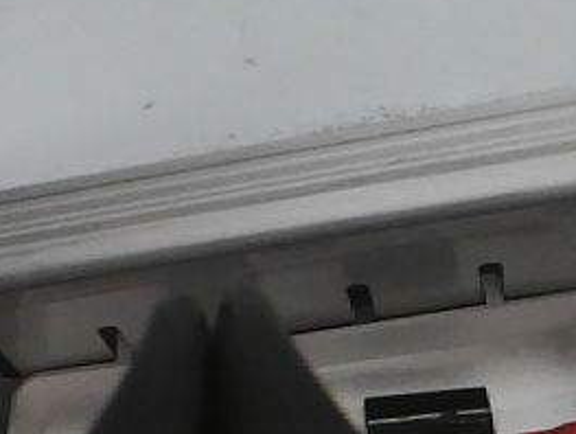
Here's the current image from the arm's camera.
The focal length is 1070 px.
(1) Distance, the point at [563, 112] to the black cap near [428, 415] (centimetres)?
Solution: 16.6 centimetres
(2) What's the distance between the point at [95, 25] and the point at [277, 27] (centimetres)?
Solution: 3.7 centimetres
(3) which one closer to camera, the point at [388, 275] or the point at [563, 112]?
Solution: the point at [563, 112]
